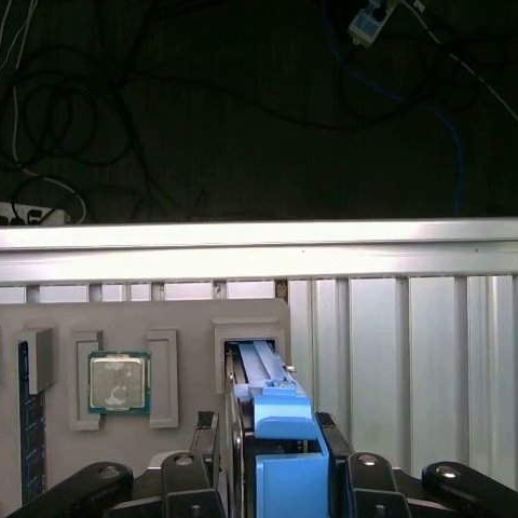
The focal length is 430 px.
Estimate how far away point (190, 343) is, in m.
0.267
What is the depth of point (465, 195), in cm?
113.7
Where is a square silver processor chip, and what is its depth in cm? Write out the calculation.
Position in the image: (119, 389)
Edges: (119, 352), (119, 411)
Size in the image = 411 − 352 = 59 px
True size ≈ 3.6 cm
Depth = focal length × true size ÷ size in the image = 430 × 3.6 ÷ 59 = 26.2 cm
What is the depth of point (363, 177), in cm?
112.6
